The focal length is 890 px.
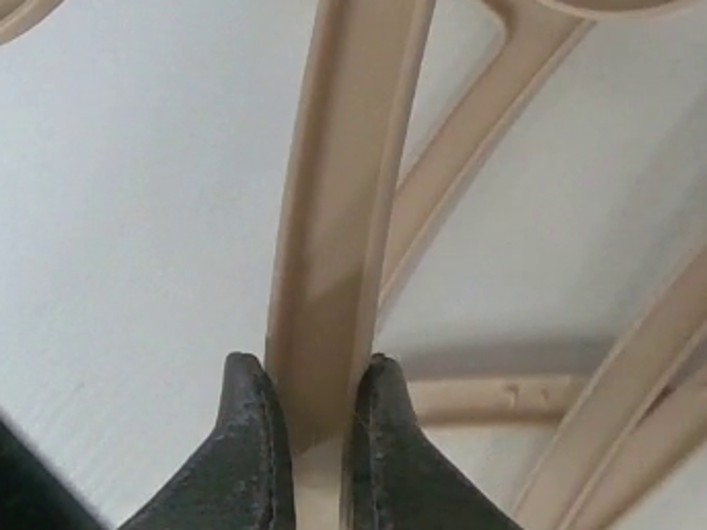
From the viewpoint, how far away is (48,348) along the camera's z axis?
31.0 cm

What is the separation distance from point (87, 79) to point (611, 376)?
0.628 ft

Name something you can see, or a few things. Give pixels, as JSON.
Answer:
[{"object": "tan hanger", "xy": [348, 148]}]

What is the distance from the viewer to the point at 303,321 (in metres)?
0.123

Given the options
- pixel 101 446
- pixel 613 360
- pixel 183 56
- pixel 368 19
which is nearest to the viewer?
pixel 368 19

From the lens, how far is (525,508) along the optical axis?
0.259m

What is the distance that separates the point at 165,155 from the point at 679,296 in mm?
163

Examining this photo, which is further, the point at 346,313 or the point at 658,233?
the point at 658,233

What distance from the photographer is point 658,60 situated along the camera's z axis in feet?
0.796

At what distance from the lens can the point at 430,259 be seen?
10.49 inches

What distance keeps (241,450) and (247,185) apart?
0.621ft

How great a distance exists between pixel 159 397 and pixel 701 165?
7.27 inches

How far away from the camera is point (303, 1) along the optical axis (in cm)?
27.0

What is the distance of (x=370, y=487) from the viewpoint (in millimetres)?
90

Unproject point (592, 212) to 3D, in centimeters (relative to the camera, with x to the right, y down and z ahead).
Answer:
(6.7, -1.5, 25.2)

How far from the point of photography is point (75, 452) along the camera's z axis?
1.022ft

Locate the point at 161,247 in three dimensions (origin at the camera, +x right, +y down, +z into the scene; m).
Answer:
(-0.064, -0.006, 0.293)

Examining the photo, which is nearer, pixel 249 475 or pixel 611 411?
pixel 249 475
